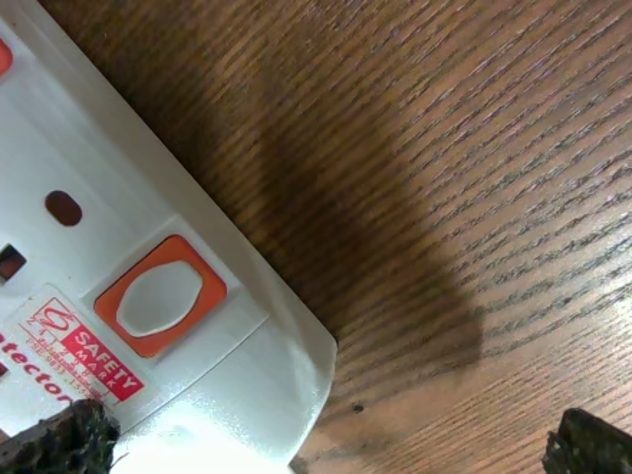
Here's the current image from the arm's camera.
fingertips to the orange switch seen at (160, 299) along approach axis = 0.9 centimetres
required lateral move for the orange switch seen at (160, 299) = left
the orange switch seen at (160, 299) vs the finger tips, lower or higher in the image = higher
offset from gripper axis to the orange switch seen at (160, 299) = 3.5 centimetres to the left and 2.5 centimetres up
